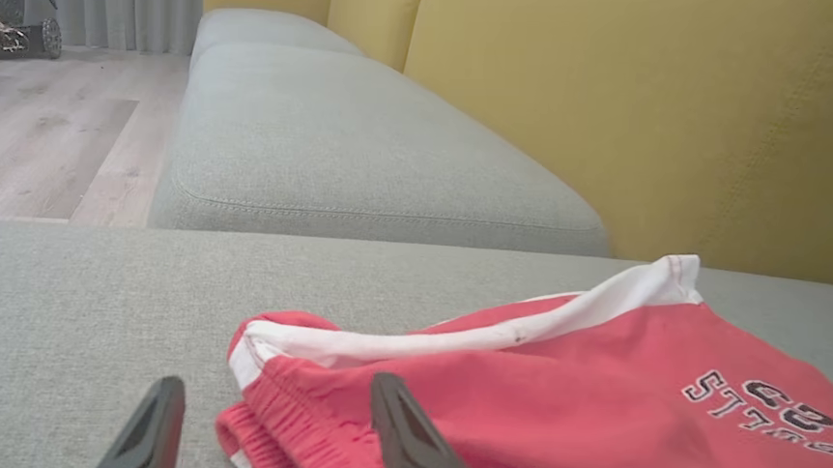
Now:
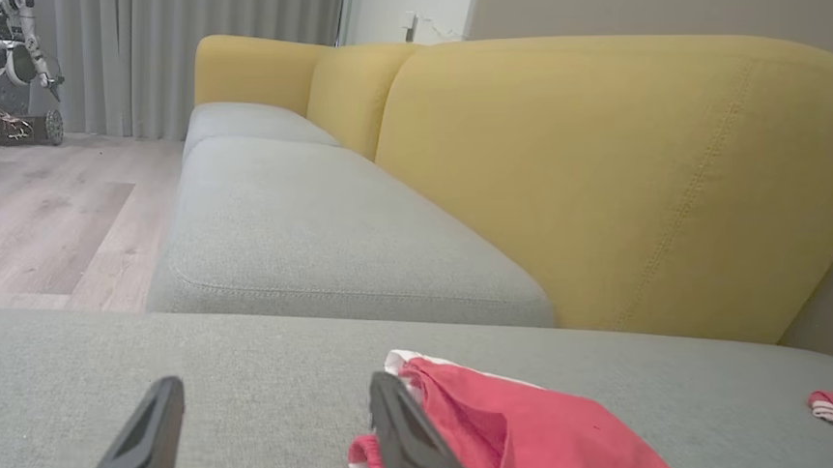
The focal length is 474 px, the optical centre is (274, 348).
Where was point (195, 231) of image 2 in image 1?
[202, 140]
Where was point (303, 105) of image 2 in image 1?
[324, 12]
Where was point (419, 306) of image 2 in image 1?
[461, 230]
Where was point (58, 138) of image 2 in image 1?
[56, 51]
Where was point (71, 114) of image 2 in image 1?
[70, 25]
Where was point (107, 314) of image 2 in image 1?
[95, 227]
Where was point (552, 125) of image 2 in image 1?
[625, 20]
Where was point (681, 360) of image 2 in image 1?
[779, 300]
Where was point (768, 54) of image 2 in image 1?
out of view
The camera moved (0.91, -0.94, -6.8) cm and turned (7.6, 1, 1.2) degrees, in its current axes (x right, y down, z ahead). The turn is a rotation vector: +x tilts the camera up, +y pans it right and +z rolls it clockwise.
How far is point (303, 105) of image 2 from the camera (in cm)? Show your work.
Same point in image 1: (324, 12)
Lens distortion: small
Without the rotation = (324, 12) rotated by (-7.6, -1, -1.2) degrees = (306, 98)
Shift in y = 98 - 105 = -7 px, too small to triangulate
Estimated depth ≈ 257.9 cm
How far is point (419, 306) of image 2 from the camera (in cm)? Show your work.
Same point in image 1: (461, 230)
Lens distortion: small
Without the rotation = (461, 230) rotated by (-7.6, -1, -1.2) degrees = (445, 292)
Shift in x = 445 - 419 = 26 px
Pixels from centre = 445 - 274 = 171 px
Depth = (focal length * move right - pixels from centre * move ahead) / shift = (474 * 0.91 - 171 * (-6.8)) / 26 = (431.34 - (-1162.8)) / 26 = 1594.14 / 26 = 61.3 cm
